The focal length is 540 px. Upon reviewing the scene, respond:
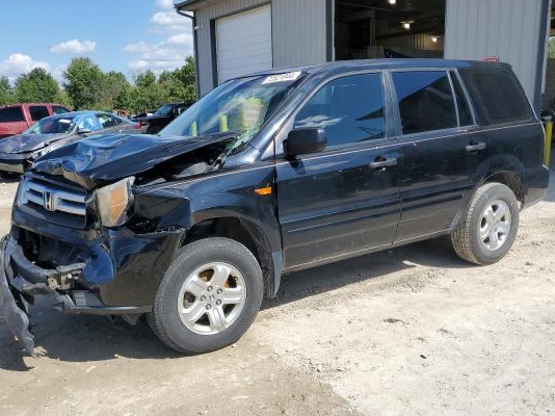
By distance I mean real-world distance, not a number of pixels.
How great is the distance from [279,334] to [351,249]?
923 millimetres

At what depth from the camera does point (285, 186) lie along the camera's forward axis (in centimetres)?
379

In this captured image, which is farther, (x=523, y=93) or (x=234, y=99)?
(x=523, y=93)

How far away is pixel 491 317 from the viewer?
408cm

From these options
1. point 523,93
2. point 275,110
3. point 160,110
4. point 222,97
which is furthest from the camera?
point 160,110

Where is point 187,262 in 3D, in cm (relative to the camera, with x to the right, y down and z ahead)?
(-57, 35, 337)

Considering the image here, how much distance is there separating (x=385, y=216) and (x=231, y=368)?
180 centimetres

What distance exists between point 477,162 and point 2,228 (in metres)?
6.54

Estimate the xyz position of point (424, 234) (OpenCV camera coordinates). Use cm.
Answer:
(132, 24, 480)

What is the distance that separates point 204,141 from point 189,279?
0.90 metres

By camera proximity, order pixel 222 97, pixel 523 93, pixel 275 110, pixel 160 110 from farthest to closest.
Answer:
1. pixel 160 110
2. pixel 523 93
3. pixel 222 97
4. pixel 275 110

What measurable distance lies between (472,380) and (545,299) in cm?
164

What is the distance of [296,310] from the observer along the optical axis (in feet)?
14.1

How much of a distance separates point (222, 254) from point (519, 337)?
2149mm

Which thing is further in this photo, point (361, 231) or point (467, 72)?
point (467, 72)

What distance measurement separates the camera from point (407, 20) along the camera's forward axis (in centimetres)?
2323

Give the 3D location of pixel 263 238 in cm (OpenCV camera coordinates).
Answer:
(-10, 21, 374)

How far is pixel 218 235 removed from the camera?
3.77 meters

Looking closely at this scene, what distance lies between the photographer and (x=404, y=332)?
3852 millimetres

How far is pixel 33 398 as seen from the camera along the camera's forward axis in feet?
10.2

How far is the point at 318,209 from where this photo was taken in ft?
13.0

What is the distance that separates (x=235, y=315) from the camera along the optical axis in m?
3.62

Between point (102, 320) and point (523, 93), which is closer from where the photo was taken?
point (102, 320)
